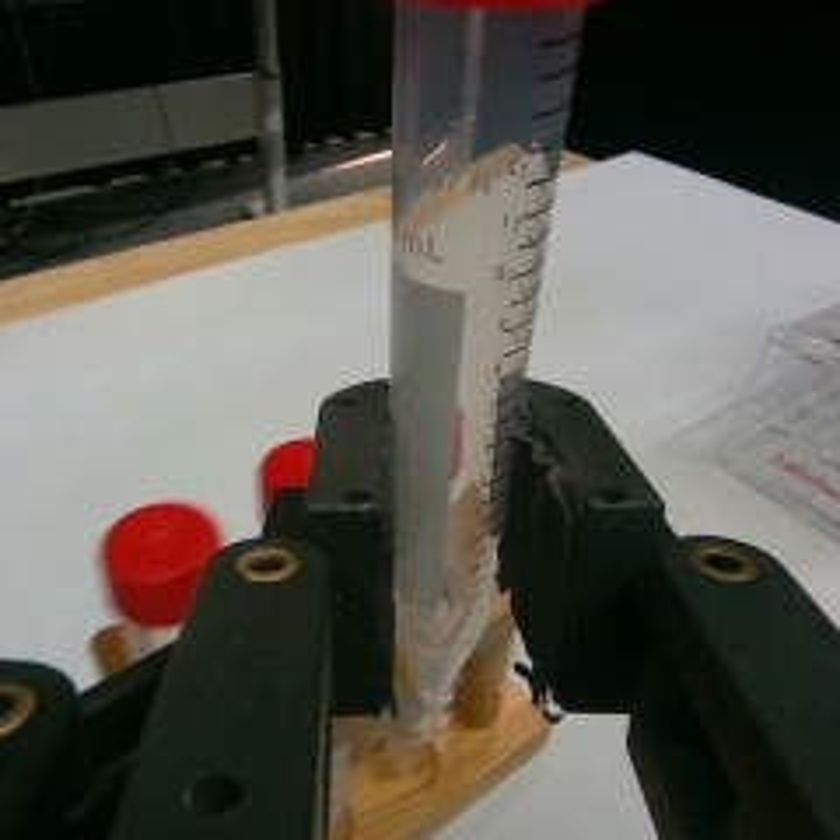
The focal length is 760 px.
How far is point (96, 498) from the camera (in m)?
0.326
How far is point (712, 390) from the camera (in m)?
0.403
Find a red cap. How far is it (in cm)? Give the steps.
Pixel: (162, 533)
Edge pixels: (127, 613), (181, 504)
Apparent span = sqrt((181 - 127)^2 + (613 - 504)^2) = 122 px
Real span ≈ 2.1 cm
Distance = focal length * real span / apparent span = 760 * 2.1 / 122 = 13.1 cm
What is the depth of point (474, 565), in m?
0.095
